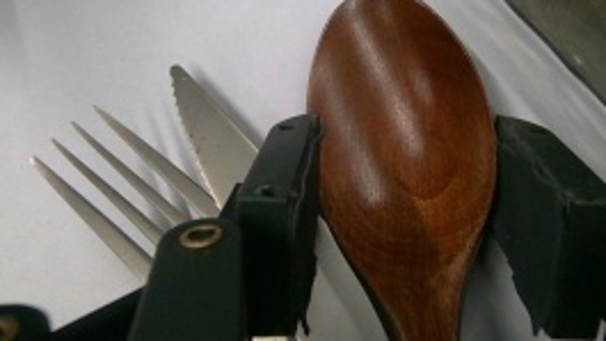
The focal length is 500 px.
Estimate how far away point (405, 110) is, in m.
0.088
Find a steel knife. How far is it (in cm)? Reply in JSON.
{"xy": [206, 127], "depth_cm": 12.3}
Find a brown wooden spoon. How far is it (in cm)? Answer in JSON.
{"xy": [403, 117], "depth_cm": 8.8}
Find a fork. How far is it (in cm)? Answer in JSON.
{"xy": [122, 200], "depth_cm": 12.6}
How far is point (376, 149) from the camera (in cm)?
8.7
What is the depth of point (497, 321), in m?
0.100
